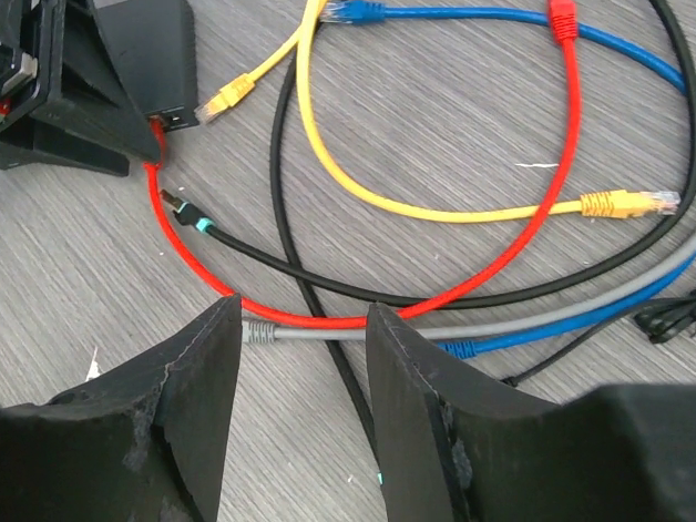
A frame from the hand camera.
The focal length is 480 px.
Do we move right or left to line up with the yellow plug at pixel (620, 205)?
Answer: Right.
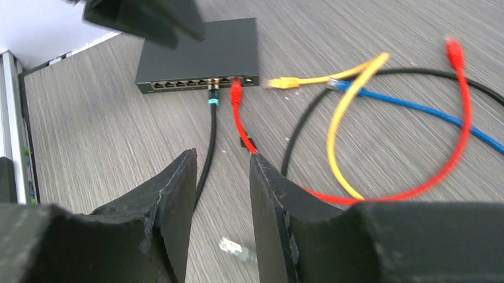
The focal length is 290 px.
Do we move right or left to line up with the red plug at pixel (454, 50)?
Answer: Right.
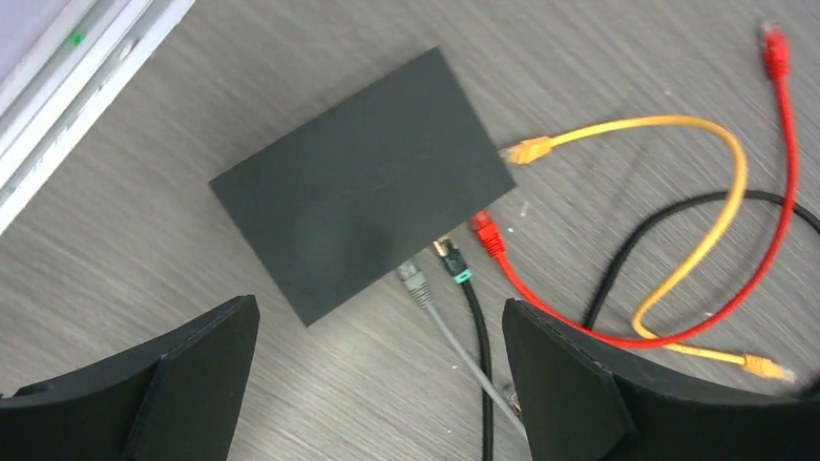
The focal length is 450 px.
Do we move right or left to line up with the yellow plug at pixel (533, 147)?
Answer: Right.
